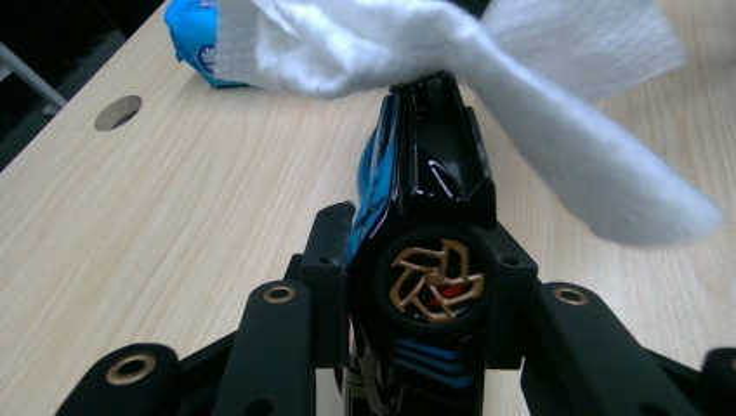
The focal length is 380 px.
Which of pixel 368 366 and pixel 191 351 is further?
pixel 191 351

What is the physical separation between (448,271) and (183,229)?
0.227 metres

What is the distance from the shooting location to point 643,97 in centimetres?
23.3

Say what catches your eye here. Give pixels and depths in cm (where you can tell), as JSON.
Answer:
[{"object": "pale wood worktop", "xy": [176, 227], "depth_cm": 25.9}, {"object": "white wipe", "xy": [558, 113]}, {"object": "toy car", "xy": [429, 260], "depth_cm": 8.0}]

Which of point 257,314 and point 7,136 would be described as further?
point 7,136

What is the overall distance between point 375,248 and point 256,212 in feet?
0.614

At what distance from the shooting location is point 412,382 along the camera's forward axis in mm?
79

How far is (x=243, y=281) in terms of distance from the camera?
0.731ft

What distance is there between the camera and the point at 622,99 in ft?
0.773

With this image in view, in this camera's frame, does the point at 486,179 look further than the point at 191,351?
No

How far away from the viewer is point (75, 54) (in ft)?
7.063

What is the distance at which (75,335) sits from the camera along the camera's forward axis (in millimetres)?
228

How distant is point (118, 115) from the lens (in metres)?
0.359

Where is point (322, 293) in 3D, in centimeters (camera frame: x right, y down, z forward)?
(-0.9, 1.7, 7.6)

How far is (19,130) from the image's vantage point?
1.832 metres

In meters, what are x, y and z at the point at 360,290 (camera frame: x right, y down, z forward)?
(-0.002, 0.017, 0.080)

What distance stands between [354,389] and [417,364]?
0.66 inches

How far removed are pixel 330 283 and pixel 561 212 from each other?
0.558ft
